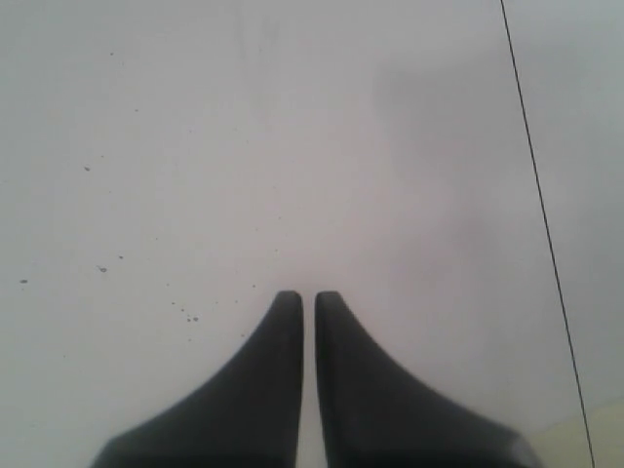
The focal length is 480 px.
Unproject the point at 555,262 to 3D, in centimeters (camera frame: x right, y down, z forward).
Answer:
(41.0, 8.4, 81.1)

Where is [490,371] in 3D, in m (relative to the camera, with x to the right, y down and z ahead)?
(0.294, 0.260, 0.787)

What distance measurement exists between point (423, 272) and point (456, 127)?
242 millimetres

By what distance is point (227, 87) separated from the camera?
2.329 feet

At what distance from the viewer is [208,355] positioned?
0.66m

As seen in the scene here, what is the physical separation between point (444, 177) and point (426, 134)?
0.08 metres

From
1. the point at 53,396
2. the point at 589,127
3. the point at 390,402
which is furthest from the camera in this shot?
the point at 589,127

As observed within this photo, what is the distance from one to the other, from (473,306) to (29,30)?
2.524 ft

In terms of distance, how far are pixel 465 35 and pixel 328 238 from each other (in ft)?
1.34

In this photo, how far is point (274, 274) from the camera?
0.70m

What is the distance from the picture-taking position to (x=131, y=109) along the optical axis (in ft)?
2.23

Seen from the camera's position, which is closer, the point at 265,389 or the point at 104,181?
the point at 265,389

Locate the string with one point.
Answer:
(544, 215)

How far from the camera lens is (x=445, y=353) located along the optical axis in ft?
2.51

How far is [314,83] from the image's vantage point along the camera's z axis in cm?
73.7

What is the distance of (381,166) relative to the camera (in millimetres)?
750

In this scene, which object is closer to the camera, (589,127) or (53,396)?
(53,396)

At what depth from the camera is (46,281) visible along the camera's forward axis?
24.94 inches
